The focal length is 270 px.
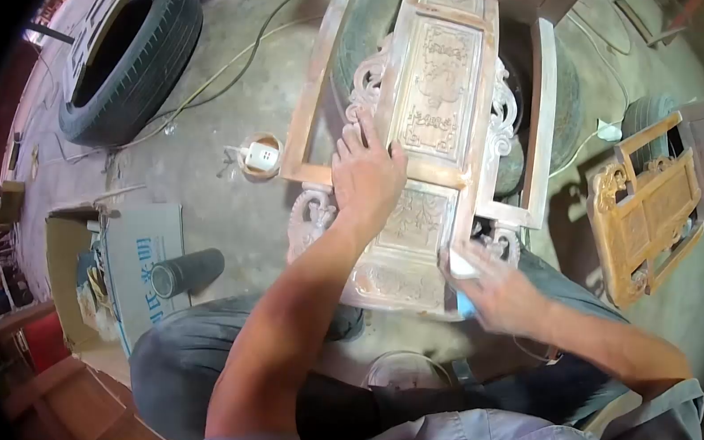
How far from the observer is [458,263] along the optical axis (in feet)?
1.157

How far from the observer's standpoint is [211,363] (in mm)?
230

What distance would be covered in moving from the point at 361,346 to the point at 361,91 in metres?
0.543

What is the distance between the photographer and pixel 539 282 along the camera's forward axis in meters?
0.417

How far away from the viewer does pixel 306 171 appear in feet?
1.327

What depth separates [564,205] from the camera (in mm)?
573

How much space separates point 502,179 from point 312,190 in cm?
30.7

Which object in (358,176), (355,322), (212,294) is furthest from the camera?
(212,294)

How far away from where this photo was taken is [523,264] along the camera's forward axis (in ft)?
1.489

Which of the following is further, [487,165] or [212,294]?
[212,294]

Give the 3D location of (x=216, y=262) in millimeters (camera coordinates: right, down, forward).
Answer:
(-311, 89, 562)

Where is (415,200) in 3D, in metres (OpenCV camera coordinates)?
(0.091, -0.028, 0.390)

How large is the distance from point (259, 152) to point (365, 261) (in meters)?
0.337

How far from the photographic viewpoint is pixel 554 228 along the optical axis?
0.576m

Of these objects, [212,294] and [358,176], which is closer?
[358,176]

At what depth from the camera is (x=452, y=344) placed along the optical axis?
59.3 cm

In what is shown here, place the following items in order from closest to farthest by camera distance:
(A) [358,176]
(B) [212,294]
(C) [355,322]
(A) [358,176]
(C) [355,322]
(B) [212,294]

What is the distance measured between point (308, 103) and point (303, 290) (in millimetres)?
294

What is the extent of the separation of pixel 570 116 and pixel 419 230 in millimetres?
405

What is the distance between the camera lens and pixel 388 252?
1.283 feet

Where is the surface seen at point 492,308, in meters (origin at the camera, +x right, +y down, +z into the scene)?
(0.182, 0.115, 0.309)

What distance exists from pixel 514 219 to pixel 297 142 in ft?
1.155
